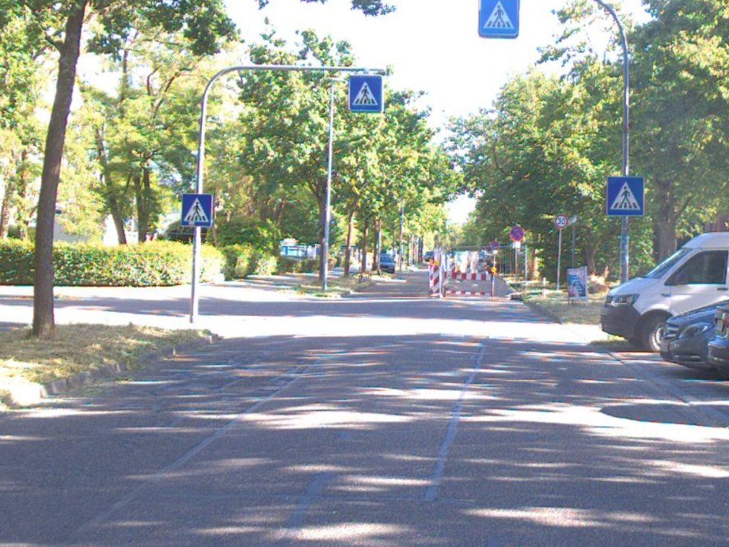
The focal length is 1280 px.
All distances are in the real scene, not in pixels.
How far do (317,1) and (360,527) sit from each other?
13.1 meters

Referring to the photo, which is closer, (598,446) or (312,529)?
(312,529)

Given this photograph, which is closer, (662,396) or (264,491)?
(264,491)

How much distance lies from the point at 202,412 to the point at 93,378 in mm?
4372

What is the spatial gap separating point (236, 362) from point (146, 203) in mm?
45698

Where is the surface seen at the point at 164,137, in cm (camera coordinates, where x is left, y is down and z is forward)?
(936, -610, 6122)

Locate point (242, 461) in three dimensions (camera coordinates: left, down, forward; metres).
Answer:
(0.90, 1.34, 9.71)

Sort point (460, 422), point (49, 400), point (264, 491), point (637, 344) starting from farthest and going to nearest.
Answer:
1. point (637, 344)
2. point (49, 400)
3. point (460, 422)
4. point (264, 491)

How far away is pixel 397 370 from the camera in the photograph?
1694cm

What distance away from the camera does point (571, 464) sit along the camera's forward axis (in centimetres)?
946

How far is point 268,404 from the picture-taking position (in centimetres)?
1343

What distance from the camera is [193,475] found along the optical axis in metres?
9.02

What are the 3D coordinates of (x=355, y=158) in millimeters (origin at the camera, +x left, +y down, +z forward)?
(385, -4954, 58214)

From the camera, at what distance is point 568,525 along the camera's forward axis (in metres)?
7.25

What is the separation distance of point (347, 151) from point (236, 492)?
1983 inches

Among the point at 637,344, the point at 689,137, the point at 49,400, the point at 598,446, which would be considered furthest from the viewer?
the point at 689,137

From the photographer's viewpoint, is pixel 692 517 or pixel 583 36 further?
pixel 583 36

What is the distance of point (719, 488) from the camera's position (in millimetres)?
8664

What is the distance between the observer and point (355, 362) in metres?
18.7

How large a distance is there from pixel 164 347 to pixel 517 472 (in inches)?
509

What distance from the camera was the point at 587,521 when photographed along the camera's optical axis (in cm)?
744

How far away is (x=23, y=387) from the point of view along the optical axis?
1465cm

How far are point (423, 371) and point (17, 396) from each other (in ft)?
17.8
